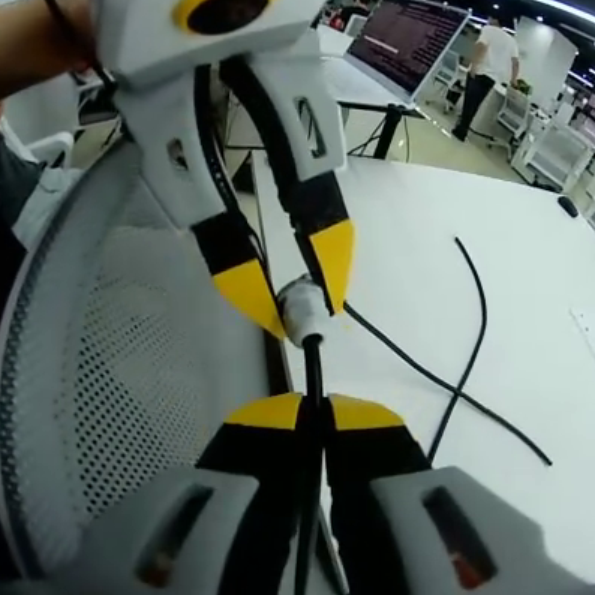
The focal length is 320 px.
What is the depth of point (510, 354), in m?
0.388
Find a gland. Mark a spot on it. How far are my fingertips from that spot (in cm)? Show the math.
Where the fingertips would meet: pixel (328, 402), depth ≈ 12.5 cm
Gland: pixel (298, 301), depth ≈ 14.1 cm
Forward = object depth - fingertip depth = 14.1 - 12.5 = 1.6 cm
Right of the fingertips ≈ -1.3 cm
Down from the fingertips ≈ -4.2 cm
Straight-line distance = √(forward² + right² + down²) = √(1.6² + (-1.3)² + (-4.2)²) = 4.7 cm
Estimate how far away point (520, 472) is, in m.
0.262
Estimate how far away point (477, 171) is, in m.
2.874
